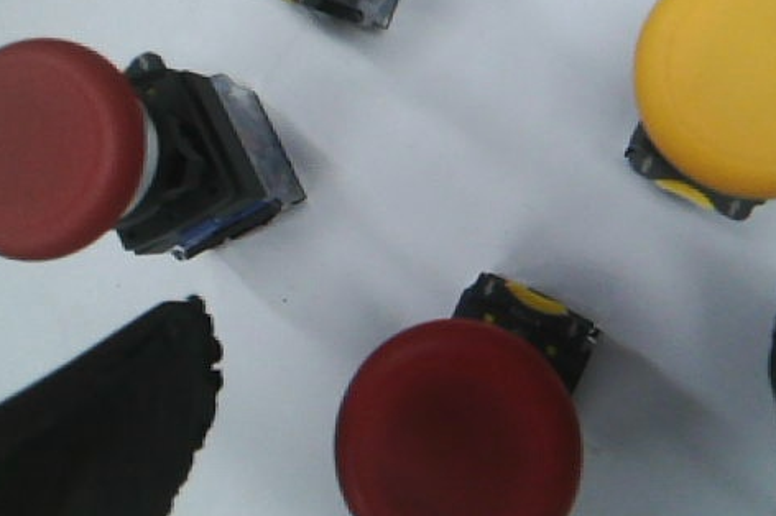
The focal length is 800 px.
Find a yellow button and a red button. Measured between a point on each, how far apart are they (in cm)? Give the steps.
Yellow button: at (771, 56), depth: about 11.8 cm
Red button: at (456, 446), depth: about 12.2 cm
Difference across the image: about 7.4 cm
Depth difference = 12.2 - 11.8 = 0.4 cm
Straight-line distance = sqrt(difference across the image^2 + depth difference^2) = sqrt(7.4^2 + 0.4^2) = 7.4 cm
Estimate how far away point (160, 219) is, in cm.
16.8
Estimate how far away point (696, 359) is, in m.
0.188
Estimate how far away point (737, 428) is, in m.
0.186
